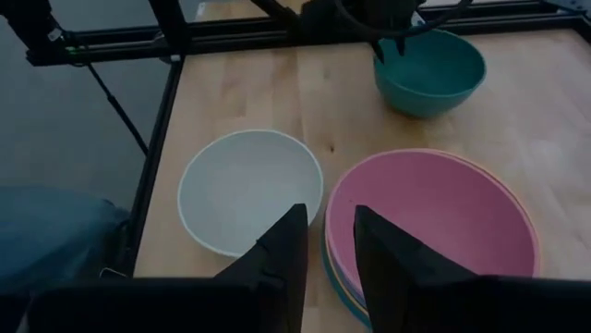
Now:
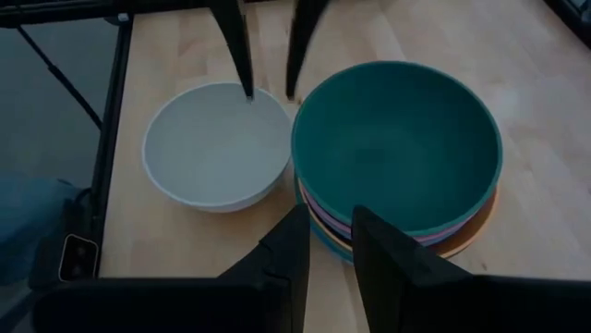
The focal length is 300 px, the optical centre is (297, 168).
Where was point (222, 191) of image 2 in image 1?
[249, 235]
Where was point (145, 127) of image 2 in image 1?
[184, 163]
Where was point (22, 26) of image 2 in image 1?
[92, 64]
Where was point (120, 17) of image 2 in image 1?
[173, 57]
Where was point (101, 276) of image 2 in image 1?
hidden
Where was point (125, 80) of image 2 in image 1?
[171, 116]
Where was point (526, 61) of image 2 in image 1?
[579, 118]
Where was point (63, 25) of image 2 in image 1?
[124, 62]
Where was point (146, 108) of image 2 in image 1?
[186, 145]
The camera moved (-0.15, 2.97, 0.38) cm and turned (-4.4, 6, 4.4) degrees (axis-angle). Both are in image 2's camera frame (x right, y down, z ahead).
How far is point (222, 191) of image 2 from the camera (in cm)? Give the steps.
Match in image 1: (249, 235)
Lens distortion: small
Corrected for the turn = (249, 235) rotated by (4.4, -6, -4.4) degrees = (222, 217)
Disparity in y = 217 - 191 = 26 px
Pixels from centre = 217 - 168 = 49 px
Depth = (focal length * move down - pixels from centre * move ahead) / disparity = (300 * 2.97 - 49 * 0.38) / 26 = (891 - 18.62) / 26 = 872.38 / 26 = 33.6 cm
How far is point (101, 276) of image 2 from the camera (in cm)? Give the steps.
Match in image 1: hidden, so can't triangulate
Estimated depth: about 30.2 cm
